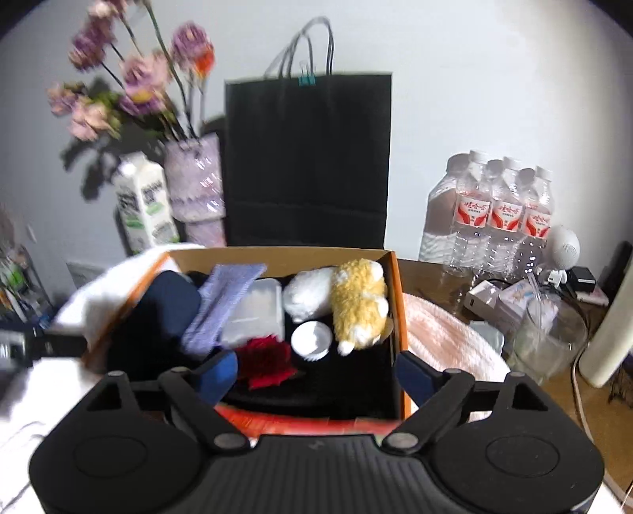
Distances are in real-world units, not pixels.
distance from pixel (209,93) to pixel (160,85): 0.179 m
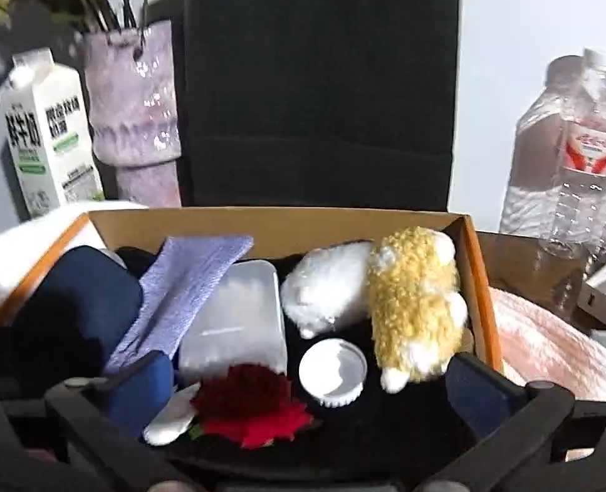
distance from pixel (437,40) to pixel (576,114): 0.198 m
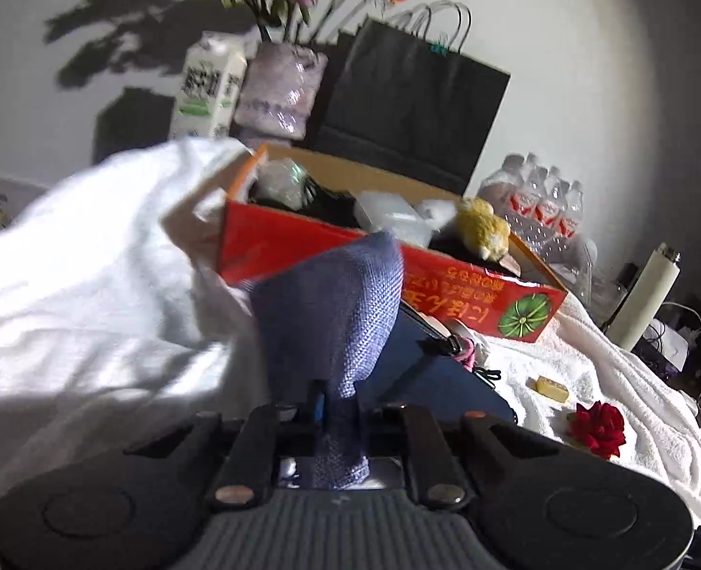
distance from pixel (384,387) to pixel (51,442): 0.165 m
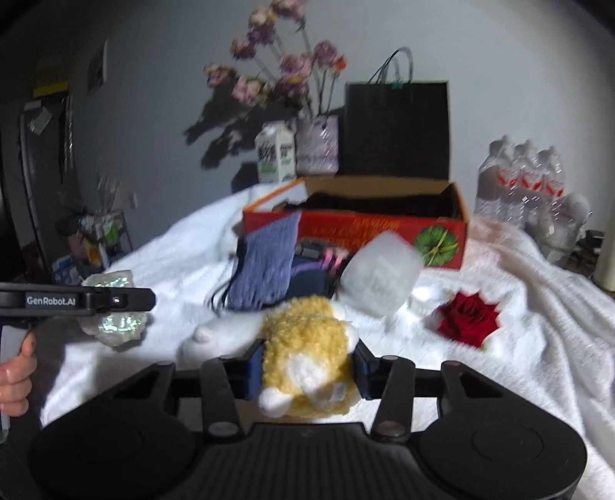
distance from pixel (528,138) to pixel (511,426): 0.740 m
